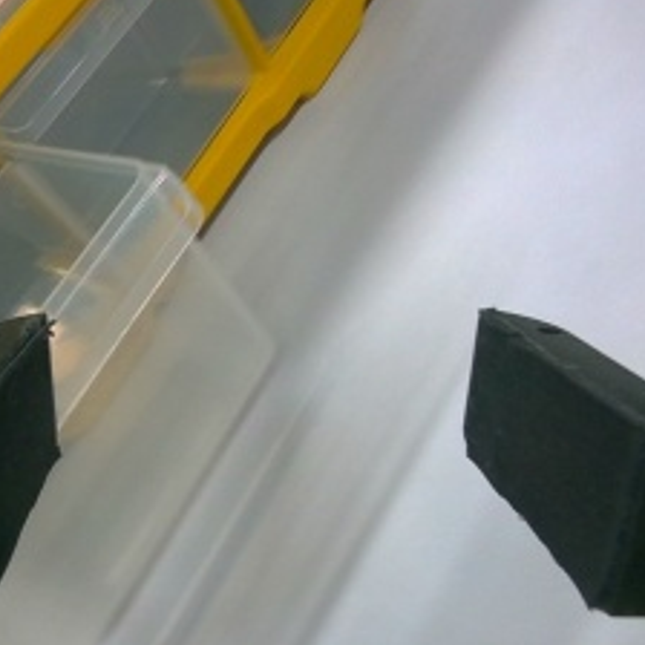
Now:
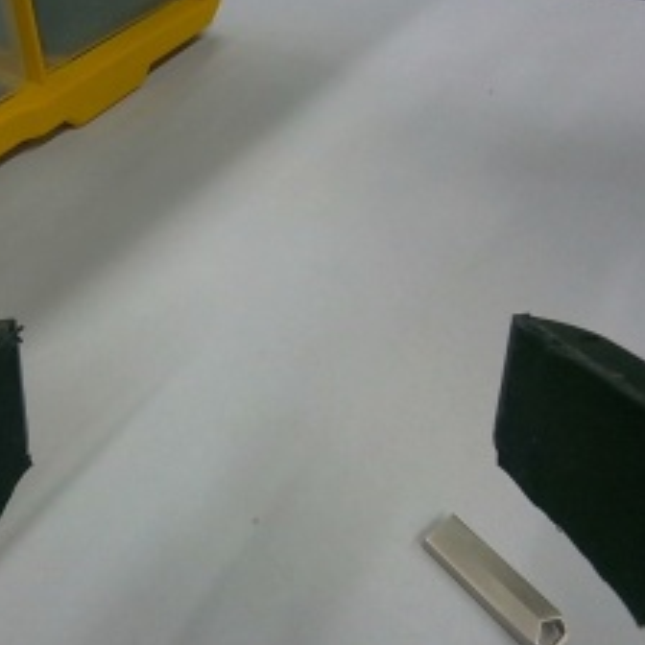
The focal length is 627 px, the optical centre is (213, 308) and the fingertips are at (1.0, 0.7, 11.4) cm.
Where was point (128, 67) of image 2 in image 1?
[343, 14]
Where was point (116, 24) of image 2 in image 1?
out of view
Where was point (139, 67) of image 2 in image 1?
[355, 8]
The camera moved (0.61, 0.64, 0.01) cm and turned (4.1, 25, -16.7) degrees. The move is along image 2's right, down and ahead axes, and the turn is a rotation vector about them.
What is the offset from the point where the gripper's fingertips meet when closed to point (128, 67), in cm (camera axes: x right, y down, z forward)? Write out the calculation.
In image 1: (343, 14)
Lens distortion: small
Without the rotation = (343, 14) rotated by (-4.1, -25, 16.7) degrees = (139, 80)
Shift in y = 80 − 67 = 13 px
Pixels from centre = 80 − 308 = -228 px
Depth = (focal length × move down − pixels from centre × move ahead) / shift = (627 × 0.64 − (-228) × 0.01) / 13 = (401.28 − (-2.28)) / 13 = 403.56 / 13 = 31.0 cm
Right of the camera = (x − centre x) × depth / focal length = (128 − 213) × 31.0 / 627 = -4.2 cm
Down from the camera = (y − centre y) × depth / focal length = (67 − 308) × 31.0 / 627 = -11.9 cm
From the fingertips = (right, down, depth) − fingertips = (-4.2, -11.9, 31.0) − (1.0, 0.7, 11.4) = (-5.2, -12.6, 19.6) cm
Between the fingers? no
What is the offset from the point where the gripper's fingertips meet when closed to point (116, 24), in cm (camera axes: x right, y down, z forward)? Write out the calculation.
In image 1: out of view, so can't triangulate
Depth by eye ≈ 31.5 cm
Right of the camera = (x − centre x) × depth / focal length = (116 − 213) × 31.5 / 627 = -4.9 cm
Down from the camera = (y − centre y) × depth / focal length = (24 − 308) × 31.5 / 627 = -14.3 cm
From the fingertips = (right, down, depth) − fingertips = (-4.9, -14.3, 31.5) − (1.0, 0.7, 11.4) = (-5.9, -15.0, 20.1) cm
Between the fingers? no
